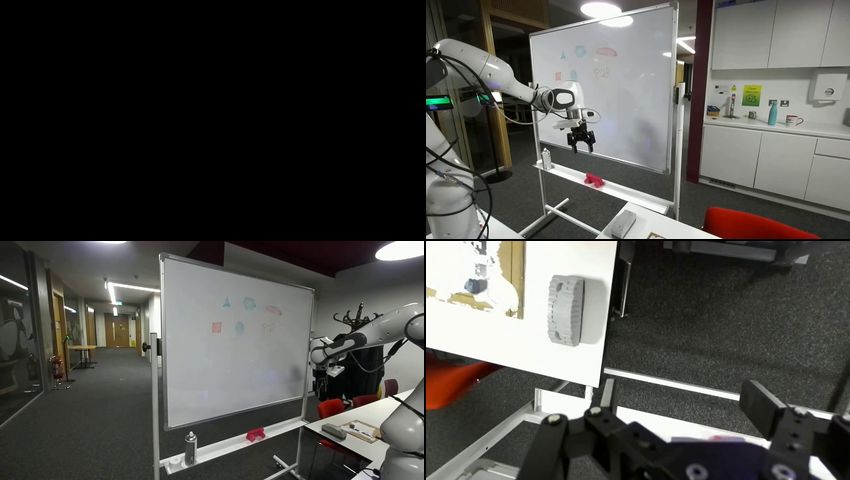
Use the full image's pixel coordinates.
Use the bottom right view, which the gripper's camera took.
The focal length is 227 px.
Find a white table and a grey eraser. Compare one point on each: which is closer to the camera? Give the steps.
White table: at (526, 340), depth: about 52.7 cm
Grey eraser: at (565, 310), depth: about 43.1 cm
Compare the depths: 43.1 < 52.7
Closer to the camera: grey eraser
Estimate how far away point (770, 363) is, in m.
1.164
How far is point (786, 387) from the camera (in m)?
1.182
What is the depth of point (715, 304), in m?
1.129
